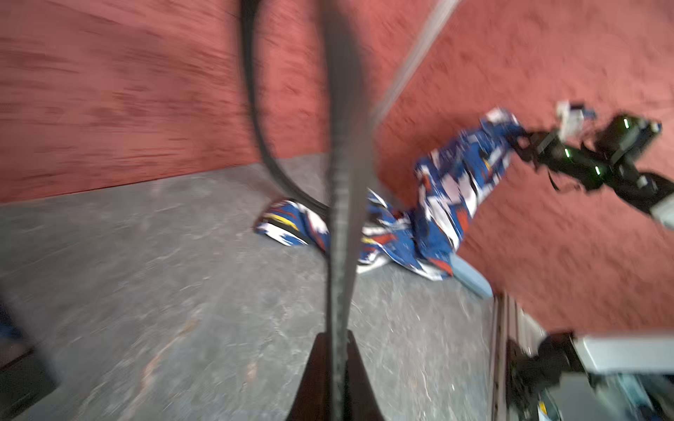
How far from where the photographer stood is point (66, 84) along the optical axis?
11.21 inches

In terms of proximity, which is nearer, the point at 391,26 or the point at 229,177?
the point at 229,177

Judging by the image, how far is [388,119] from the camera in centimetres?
92.1

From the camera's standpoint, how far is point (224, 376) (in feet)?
0.97

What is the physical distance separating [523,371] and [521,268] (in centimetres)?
35.4

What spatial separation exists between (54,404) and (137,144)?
0.33 m

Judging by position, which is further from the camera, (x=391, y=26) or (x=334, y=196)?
(x=391, y=26)

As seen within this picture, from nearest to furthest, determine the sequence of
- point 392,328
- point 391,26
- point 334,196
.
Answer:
point 334,196
point 392,328
point 391,26

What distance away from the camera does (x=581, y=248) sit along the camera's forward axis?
0.69m

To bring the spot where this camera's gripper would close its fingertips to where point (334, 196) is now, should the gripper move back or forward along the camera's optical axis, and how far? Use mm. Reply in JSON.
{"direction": "back", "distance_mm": 29}

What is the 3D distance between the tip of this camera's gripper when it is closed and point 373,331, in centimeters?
40.1

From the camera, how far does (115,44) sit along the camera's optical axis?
28.9cm

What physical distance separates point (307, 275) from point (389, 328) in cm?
19.3

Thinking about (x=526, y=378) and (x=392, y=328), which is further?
(x=526, y=378)

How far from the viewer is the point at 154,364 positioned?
27.2 cm

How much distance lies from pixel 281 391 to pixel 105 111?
43.5 cm

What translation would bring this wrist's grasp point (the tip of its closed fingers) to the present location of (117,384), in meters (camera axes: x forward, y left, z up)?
(0.152, 0.228, -0.122)

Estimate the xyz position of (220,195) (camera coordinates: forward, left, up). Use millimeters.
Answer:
(480, 231, 26)

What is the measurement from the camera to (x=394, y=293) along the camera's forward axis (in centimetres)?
54.7

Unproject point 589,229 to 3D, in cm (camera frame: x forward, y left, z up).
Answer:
(66.8, -72.1, -5.6)

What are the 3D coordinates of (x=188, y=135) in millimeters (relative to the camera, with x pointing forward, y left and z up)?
(445, 274, 128)

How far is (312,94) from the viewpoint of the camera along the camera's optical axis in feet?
1.99

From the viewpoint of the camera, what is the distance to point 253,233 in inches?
18.19

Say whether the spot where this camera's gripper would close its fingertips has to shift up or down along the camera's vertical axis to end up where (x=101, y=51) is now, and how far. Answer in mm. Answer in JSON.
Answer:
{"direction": "up", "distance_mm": 228}

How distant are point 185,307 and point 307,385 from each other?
1.092 feet

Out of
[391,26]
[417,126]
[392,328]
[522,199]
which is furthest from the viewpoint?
[417,126]

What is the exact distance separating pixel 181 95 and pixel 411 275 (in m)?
0.61
